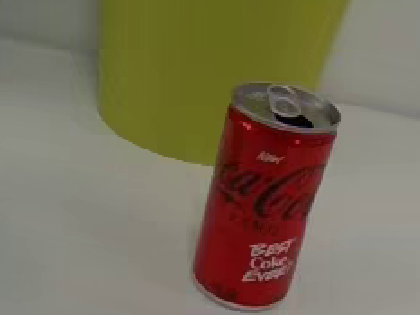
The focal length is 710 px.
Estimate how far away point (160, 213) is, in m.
0.42
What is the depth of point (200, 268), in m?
0.36
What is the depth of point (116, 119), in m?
0.50
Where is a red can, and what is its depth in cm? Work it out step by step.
Pixel: (262, 197)
Edges: (227, 304), (292, 87)
Size in the image = √((292 − 227)² + (304 − 87)²) = 227 px
Physical size ≈ 11.2 cm
Distance from the camera = focal length × physical size ÷ size in the image = 710 × 11.2 ÷ 227 = 35.0 cm
